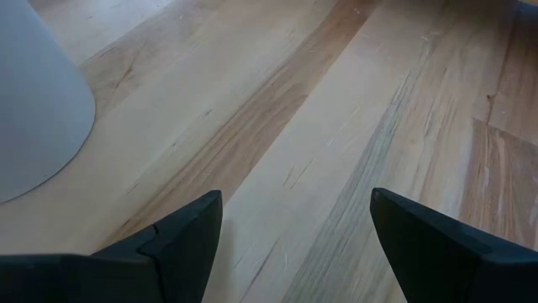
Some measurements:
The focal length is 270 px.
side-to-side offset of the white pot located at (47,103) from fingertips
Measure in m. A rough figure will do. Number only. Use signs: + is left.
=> 0.10
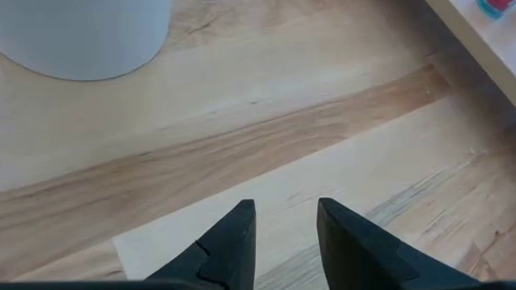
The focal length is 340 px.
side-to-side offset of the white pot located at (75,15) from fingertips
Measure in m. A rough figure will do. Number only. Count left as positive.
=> 0.08
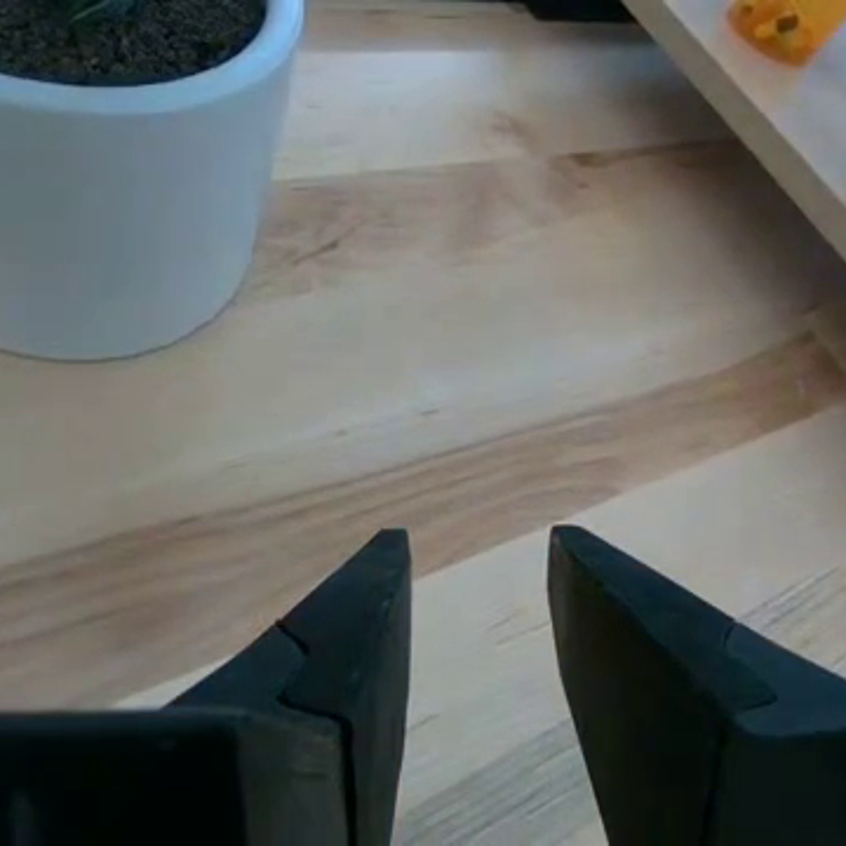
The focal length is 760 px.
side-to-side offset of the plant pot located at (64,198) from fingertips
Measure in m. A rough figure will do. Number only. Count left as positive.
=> 0.07
